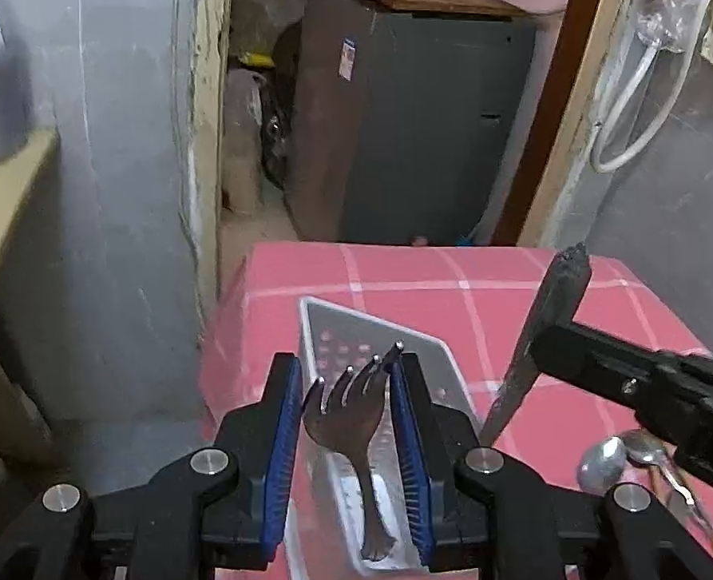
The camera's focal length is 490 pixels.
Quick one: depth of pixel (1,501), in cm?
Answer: 79.9 cm
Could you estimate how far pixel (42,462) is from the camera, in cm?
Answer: 93.9 cm
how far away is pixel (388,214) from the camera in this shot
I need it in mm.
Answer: 1348 mm
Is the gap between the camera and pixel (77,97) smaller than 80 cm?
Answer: yes
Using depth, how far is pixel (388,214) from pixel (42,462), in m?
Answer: 1.114 m
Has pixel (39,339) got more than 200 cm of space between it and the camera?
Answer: no
